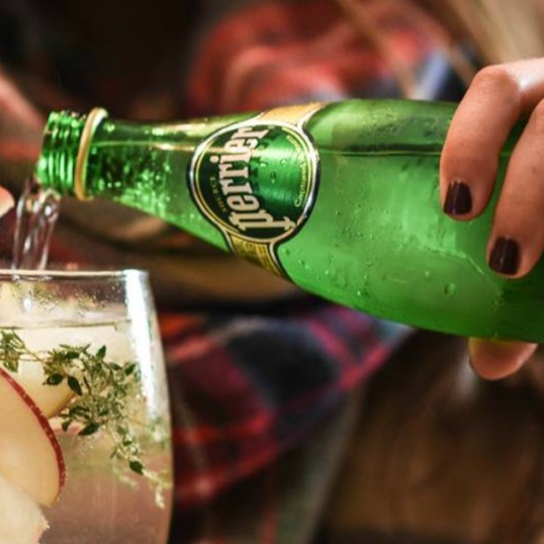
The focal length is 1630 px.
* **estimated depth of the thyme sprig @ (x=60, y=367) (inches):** 19.2
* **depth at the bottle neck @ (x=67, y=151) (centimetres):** 54.7
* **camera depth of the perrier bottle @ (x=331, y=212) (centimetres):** 55.2
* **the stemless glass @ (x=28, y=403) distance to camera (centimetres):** 48.5
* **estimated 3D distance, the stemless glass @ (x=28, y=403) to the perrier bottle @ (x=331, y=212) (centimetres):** 12.8
